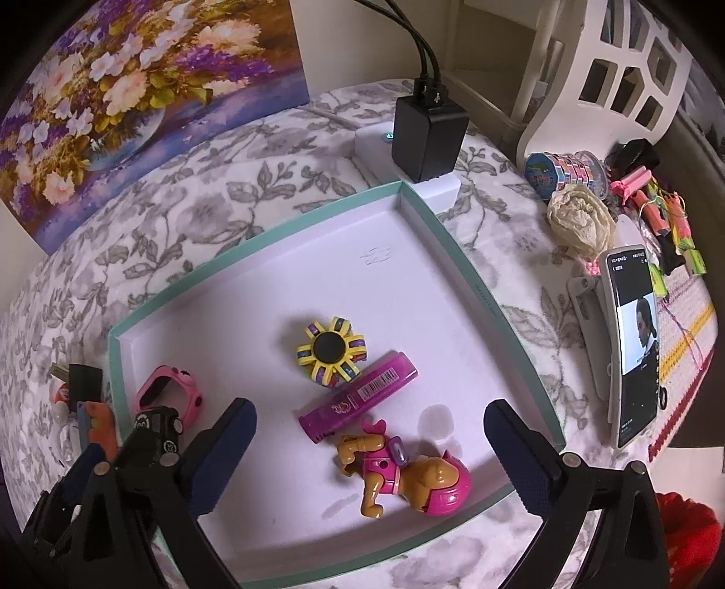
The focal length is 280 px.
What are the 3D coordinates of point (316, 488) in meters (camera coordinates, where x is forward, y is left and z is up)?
(0.158, 0.034, -0.113)

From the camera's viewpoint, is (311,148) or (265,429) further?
(311,148)

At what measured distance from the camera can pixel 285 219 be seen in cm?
23.3

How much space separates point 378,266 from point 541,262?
0.490 ft

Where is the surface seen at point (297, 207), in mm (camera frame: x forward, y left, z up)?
(237, 65, 103)

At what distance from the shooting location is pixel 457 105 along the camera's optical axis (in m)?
0.15

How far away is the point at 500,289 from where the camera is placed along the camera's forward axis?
8.09 inches

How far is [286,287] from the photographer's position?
0.21 m

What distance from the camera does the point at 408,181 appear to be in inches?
8.18

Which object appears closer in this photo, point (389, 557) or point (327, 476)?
point (389, 557)

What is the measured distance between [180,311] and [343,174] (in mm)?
201

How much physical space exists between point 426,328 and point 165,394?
0.21 metres

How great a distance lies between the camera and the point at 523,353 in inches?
6.23

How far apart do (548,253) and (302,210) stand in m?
0.23

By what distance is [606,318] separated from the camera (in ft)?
0.58

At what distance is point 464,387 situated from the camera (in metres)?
0.18

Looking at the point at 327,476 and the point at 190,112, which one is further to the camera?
the point at 190,112

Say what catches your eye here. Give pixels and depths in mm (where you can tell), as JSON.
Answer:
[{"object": "toy pup", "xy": [403, 475], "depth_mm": 138}, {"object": "purple tube", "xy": [357, 397], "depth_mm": 168}, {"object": "tray", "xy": [498, 317], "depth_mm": 171}, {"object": "yellow spinner", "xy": [331, 352], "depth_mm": 146}, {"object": "charger", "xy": [428, 136], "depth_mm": 157}, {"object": "phone", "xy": [635, 339]}]
